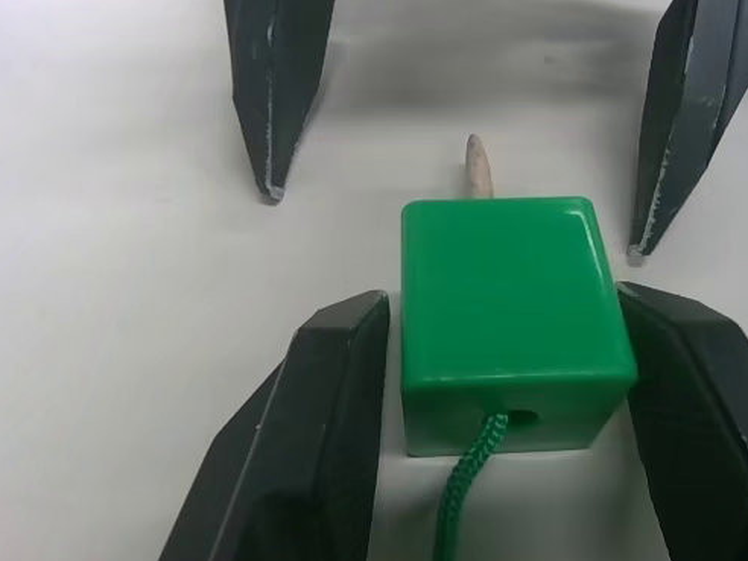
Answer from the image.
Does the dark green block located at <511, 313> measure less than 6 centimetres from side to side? yes
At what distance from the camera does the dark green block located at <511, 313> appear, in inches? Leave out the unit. 3.1
